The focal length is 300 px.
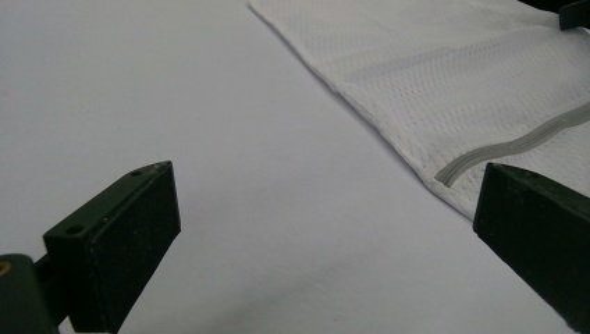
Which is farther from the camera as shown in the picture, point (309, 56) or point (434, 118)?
point (309, 56)

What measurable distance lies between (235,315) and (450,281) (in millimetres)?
107

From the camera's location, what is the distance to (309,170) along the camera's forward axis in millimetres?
194

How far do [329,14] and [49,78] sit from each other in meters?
0.297

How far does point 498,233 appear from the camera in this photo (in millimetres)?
85

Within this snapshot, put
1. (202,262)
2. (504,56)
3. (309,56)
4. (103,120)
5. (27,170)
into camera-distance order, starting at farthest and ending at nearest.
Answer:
(504,56) > (309,56) > (103,120) > (27,170) > (202,262)

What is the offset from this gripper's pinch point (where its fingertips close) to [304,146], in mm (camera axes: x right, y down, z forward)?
(-4, -22, 95)

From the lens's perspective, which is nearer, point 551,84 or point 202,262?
point 202,262

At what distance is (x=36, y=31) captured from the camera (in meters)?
0.277

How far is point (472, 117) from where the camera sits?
253mm

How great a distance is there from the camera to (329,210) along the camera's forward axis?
17.4 centimetres

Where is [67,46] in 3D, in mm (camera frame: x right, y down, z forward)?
(-202, -107, 265)

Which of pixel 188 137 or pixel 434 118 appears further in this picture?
pixel 434 118

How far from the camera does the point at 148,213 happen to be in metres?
0.077

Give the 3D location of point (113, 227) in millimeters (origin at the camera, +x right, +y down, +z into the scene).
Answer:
(-38, 13, 63)

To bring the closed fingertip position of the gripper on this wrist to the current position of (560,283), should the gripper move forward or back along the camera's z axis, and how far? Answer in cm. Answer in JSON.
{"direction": "back", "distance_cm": 4.5}

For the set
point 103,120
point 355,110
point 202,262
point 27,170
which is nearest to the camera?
point 202,262

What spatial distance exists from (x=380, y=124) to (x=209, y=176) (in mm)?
134

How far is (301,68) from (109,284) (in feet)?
0.819

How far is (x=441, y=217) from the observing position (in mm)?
179

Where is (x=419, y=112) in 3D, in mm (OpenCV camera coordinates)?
(103, -46, 250)

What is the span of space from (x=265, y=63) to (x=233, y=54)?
0.032m

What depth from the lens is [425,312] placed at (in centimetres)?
14.0

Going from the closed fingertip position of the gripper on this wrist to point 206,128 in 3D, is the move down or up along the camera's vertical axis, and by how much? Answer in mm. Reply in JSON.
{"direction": "up", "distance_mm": 34}

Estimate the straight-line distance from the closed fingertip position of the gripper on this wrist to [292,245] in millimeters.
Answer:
56

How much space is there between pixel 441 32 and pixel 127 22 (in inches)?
14.26

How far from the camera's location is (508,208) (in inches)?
3.19
